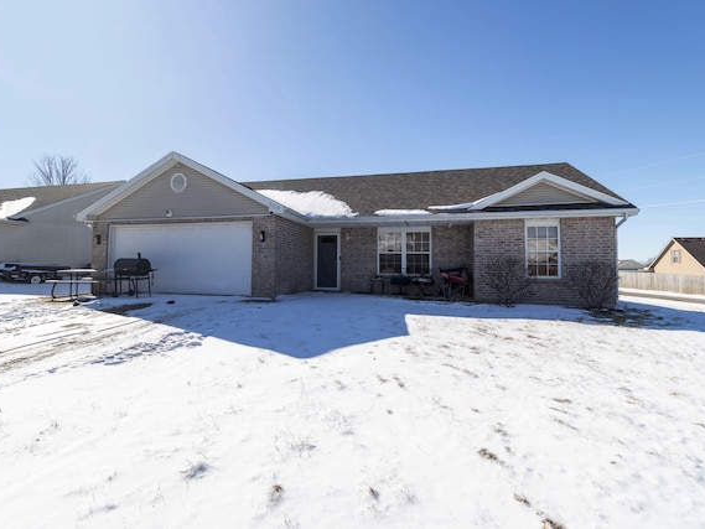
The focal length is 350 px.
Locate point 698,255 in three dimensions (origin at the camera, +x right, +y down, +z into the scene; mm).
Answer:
(29059, -730, 30766)

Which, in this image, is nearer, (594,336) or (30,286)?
(594,336)

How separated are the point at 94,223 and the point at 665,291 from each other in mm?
31911

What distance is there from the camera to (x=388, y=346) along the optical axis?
5526 mm

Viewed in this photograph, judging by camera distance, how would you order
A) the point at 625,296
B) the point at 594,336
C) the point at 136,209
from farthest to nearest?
1. the point at 625,296
2. the point at 136,209
3. the point at 594,336

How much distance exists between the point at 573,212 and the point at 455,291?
397cm

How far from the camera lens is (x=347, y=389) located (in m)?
3.76

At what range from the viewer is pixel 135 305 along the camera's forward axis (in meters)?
8.72

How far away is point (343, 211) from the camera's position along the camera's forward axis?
1239 cm

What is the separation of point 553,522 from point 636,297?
67.2 feet

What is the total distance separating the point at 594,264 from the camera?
1007 centimetres

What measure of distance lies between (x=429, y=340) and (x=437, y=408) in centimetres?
268

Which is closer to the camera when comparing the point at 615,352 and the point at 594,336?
the point at 615,352

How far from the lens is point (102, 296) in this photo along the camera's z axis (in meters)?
10.4

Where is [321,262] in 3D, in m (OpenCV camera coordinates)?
(-1.18, -0.09, 13.23)

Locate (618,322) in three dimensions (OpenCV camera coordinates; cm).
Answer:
(586, 128, 799)

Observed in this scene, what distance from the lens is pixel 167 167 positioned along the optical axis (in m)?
10.9

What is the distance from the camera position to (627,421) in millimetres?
3168

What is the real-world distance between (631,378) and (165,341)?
6.41 meters

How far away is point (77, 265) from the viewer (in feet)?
63.6

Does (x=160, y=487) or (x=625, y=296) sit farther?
(x=625, y=296)

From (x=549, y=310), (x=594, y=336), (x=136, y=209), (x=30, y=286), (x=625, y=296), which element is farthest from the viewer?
(x=625, y=296)

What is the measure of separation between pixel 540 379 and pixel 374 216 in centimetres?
806
